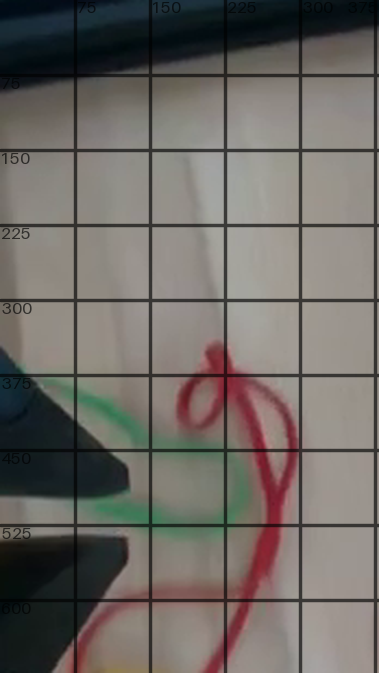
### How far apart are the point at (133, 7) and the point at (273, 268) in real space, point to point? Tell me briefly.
Around 8.2 cm.

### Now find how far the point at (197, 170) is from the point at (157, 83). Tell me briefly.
Estimated: 3.0 cm.

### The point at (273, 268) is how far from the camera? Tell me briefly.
Roughly 20.3 cm.

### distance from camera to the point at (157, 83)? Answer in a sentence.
The depth is 21.9 cm.

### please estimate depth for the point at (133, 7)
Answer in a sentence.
I'd say 20.8 cm.

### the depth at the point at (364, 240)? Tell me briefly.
Looks like 20.3 cm.

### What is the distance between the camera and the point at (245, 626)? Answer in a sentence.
I'd say 18.0 cm.

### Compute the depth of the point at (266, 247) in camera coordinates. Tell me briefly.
Approximately 20.4 cm.

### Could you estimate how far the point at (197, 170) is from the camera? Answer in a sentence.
I'd estimate 21.1 cm.

